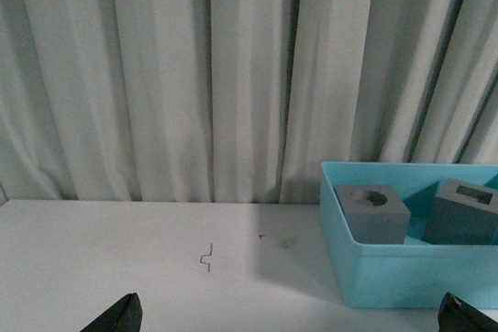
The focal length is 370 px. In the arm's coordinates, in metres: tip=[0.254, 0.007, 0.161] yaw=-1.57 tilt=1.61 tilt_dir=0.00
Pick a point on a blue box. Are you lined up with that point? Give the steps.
Blue box: at (409, 274)
Going straight down, the gripper lands: below the picture
Error right in the picture ≈ 0.183 m
Error up in the picture ≈ 0.259 m
Picture right, in the arm's axes = (cos(yaw), sin(yaw)) = (cos(-1.57), sin(-1.57)) = (0.001, -1.000)
Picture up, in the arm's axes = (-sin(yaw), cos(yaw)) = (1.000, 0.001)
Move = error right · picture right + error up · picture up = 0.183 · (0.001, -1.000) + 0.259 · (1.000, 0.001) = (0.259, -0.183) m
Goal = tip + move = (0.254, 0.007) + (0.259, -0.183) = (0.513, -0.176) m
Length of the move = √(0.259² + (-0.183)²) = 0.317 m
Lined up (within 0.02 m)? 0.317 ≥ 0.02, so no
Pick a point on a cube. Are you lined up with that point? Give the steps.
Cube: at (376, 214)
Going straight down, the gripper lands: below the picture
Error right in the picture ≈ 0.170 m
Error up in the picture ≈ 0.355 m
Picture right, in the arm's axes = (cos(yaw), sin(yaw)) = (cos(-1.57), sin(-1.57)) = (0.001, -1.000)
Picture up, in the arm's axes = (-sin(yaw), cos(yaw)) = (1.000, 0.001)
Move = error right · picture right + error up · picture up = 0.170 · (0.001, -1.000) + 0.355 · (1.000, 0.001) = (0.355, -0.170) m
Goal = tip + move = (0.254, 0.007) + (0.355, -0.170) = (0.609, -0.163) m
Length of the move = √(0.355² + (-0.170)²) = 0.394 m
Lined up (within 0.02 m)? 0.394 ≥ 0.02, so no
